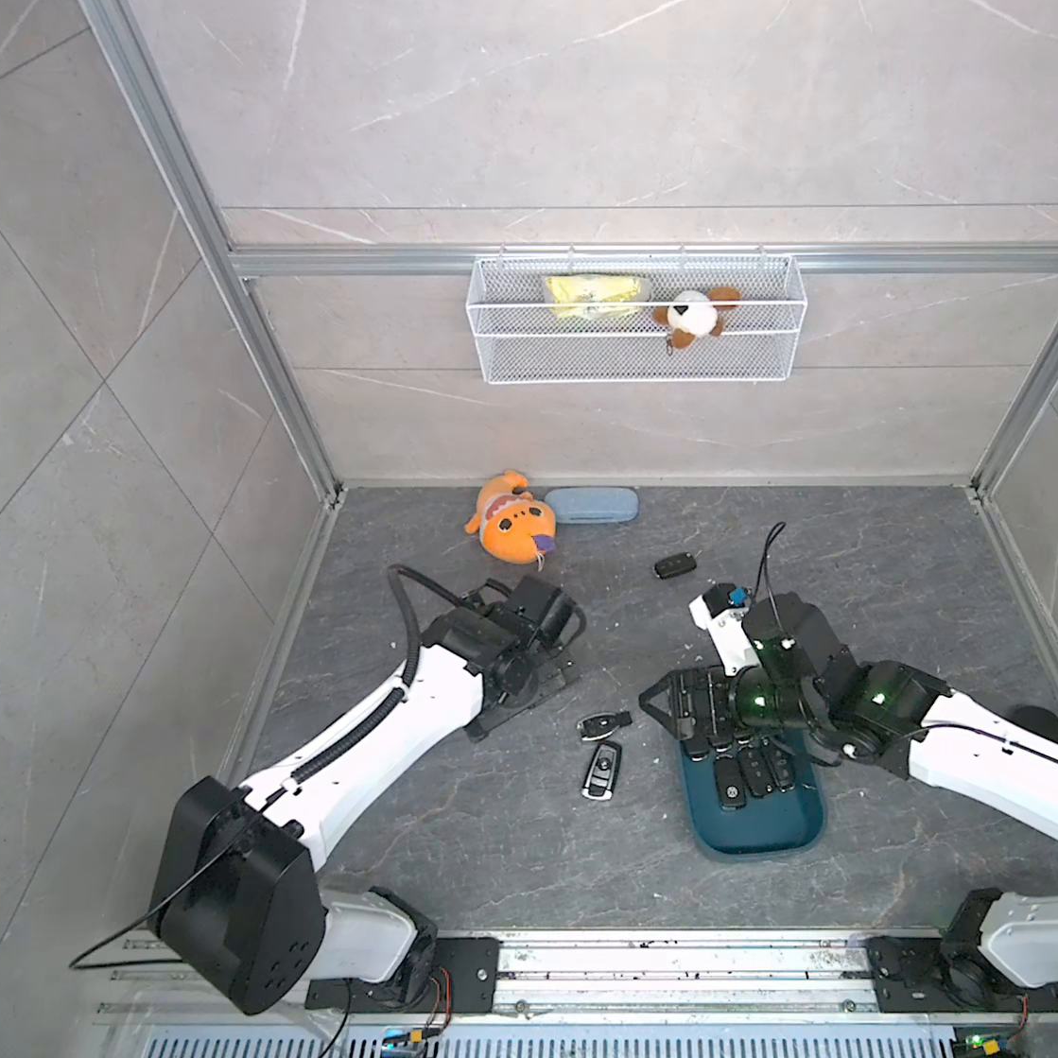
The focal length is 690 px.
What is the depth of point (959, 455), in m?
1.239
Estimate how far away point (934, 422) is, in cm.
117.6
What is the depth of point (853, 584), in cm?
109.7
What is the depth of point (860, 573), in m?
1.108
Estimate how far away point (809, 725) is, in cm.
61.8
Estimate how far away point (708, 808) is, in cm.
86.6
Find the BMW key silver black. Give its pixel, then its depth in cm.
(603, 766), 88.6 cm
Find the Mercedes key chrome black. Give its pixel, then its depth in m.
(598, 725), 0.929 m
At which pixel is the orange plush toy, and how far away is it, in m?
(515, 526), 1.062 m
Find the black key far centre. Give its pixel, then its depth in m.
(681, 563), 1.105 m
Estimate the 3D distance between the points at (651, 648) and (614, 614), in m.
0.085
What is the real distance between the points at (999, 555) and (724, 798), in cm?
65.9
